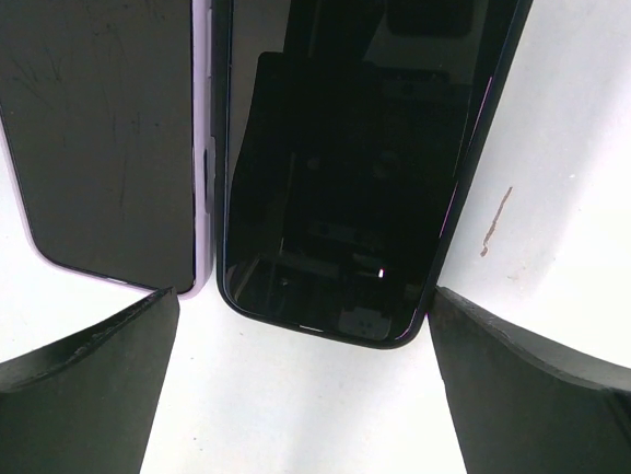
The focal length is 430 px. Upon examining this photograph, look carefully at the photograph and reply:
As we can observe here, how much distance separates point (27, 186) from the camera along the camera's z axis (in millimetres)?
150

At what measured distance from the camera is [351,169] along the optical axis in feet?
0.42

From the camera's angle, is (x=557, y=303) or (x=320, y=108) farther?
(x=557, y=303)

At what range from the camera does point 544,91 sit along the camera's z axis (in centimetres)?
11.8

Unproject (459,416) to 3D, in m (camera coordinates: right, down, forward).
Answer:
(0.039, 0.049, 0.116)

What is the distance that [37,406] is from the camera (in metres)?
0.07

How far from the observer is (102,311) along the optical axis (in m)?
0.19

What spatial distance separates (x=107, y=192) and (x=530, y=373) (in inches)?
5.32

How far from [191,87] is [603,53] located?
110mm

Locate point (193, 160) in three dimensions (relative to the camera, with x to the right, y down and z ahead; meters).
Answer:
(-0.038, -0.024, 0.132)

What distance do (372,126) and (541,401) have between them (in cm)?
7.9

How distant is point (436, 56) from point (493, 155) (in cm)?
3.6

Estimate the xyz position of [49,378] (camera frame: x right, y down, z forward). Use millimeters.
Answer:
(-47, 25, 73)

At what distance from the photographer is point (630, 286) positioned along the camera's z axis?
0.14 m

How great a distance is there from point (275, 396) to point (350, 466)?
58 mm

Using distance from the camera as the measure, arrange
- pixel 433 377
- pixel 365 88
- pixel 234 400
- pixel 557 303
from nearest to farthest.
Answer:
pixel 365 88 < pixel 557 303 < pixel 433 377 < pixel 234 400

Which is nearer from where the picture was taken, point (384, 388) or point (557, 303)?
point (557, 303)

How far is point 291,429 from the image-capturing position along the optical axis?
0.683ft

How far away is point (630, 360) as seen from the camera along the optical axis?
6.06 inches

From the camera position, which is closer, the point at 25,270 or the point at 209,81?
the point at 209,81

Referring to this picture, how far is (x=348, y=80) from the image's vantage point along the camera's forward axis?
0.12 m

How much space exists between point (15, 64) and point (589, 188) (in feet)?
0.58

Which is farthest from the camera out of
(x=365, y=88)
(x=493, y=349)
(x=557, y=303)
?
(x=557, y=303)
